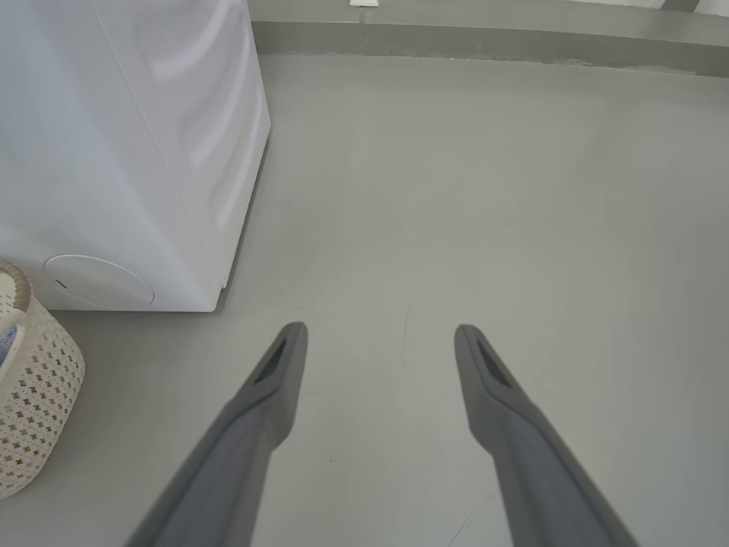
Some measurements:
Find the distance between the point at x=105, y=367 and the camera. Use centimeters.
42.1
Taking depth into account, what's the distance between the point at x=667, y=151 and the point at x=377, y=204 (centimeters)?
56.8
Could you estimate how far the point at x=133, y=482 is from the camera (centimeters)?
34.9
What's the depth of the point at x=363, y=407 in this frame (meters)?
0.391
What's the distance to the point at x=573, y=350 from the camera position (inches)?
17.0
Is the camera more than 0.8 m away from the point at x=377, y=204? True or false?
False.
